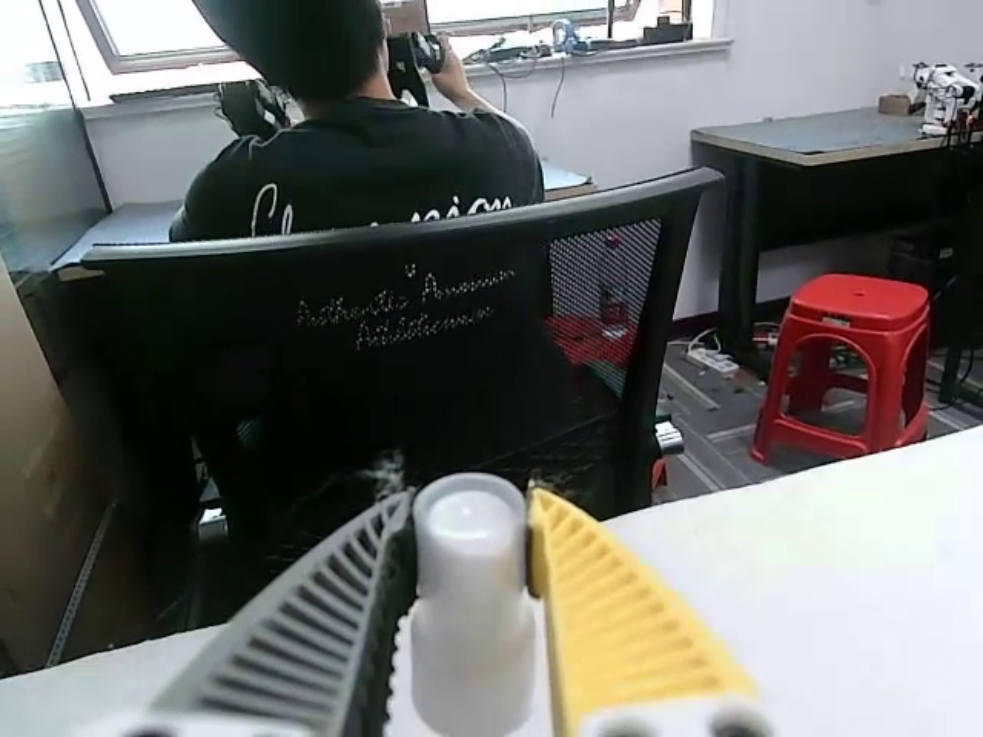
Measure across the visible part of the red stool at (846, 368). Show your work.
Actual span: about 35.6 cm
Edges: (773, 368), (925, 368)
Apparent span = 925 - 773 = 152 px
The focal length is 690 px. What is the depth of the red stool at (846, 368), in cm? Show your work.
Depth = focal length * actual span / apparent span = 690 * 35.6 / 152 = 161.6 cm
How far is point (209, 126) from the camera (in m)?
1.917
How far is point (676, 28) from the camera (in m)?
2.133
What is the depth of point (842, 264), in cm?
242.1
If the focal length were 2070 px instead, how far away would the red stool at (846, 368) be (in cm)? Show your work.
Depth = focal length * actual span / apparent span = 2070 * 35.6 / 152 = 484.8 cm
